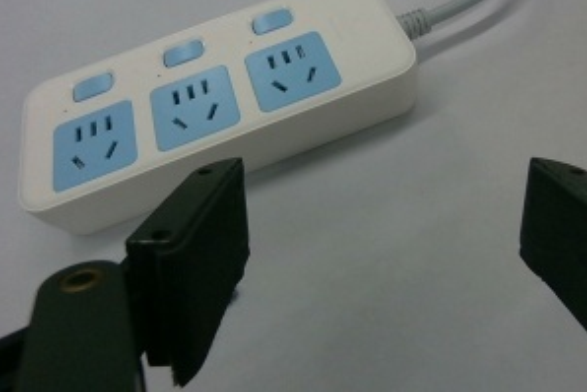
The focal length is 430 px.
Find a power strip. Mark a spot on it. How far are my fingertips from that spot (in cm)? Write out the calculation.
Where the fingertips would meet: pixel (387, 184), depth ≈ 11.4 cm
Power strip: pixel (282, 75), depth ≈ 17.6 cm
Forward = object depth - fingertip depth = 17.6 - 11.4 = 6.2 cm
Right of the fingertips ≈ -3.8 cm
Down from the fingertips ≈ -4.0 cm
Total distance = √(forward² + right² + down²) = √(6.2² + (-3.8)² + (-4.0)²) = 8.3 cm
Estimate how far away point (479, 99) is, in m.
0.197
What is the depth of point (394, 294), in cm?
15.7
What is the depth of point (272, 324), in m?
0.157
